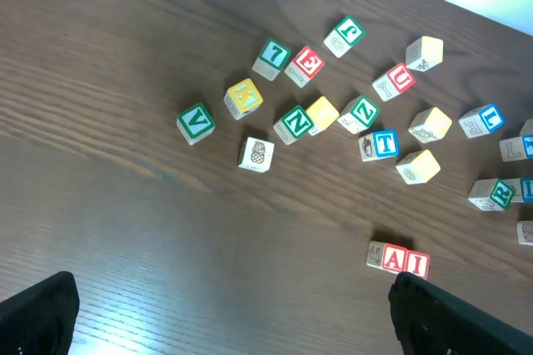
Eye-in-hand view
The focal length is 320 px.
### Is the gripper to the left of the cube at (194, 121) in the image? Format: JSON
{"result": false}

### would 100 mm of forward travel leave the gripper short of the cube at (194, 121)
Format: JSON
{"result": true}

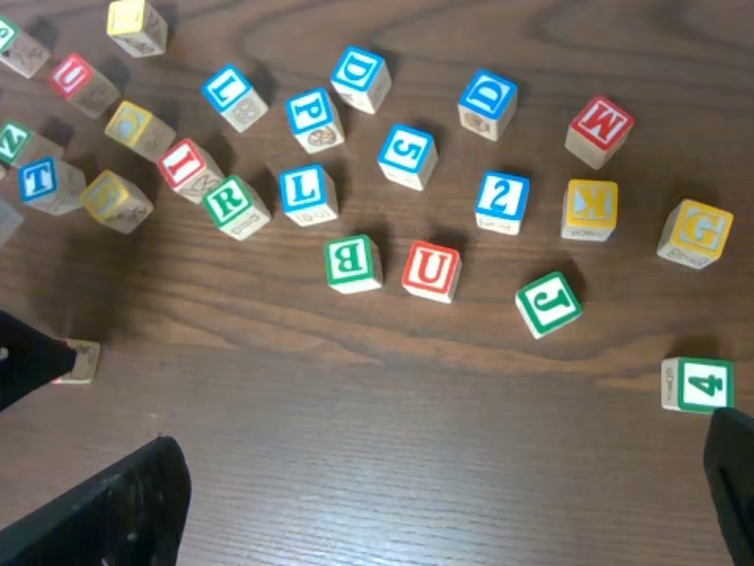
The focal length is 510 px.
### Is the gripper to the left of the cube at (698, 222) in the image? Format: JSON
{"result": true}

### would 500 mm of forward travel leave the gripper short of the cube at (698, 222)
Format: JSON
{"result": false}

